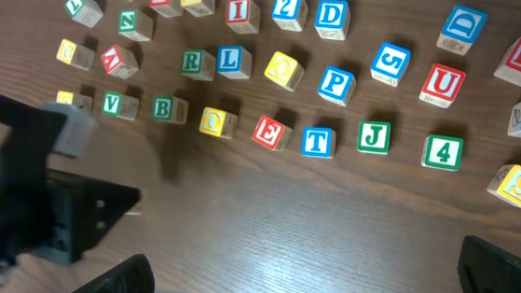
In this photo, which way should my eyes move to go from the yellow block @ (282, 64) to the small wooden cube @ (518, 186), right or left?
right
Relative to the small wooden cube @ (518, 186), is steering to the right a move away from or toward it?
toward
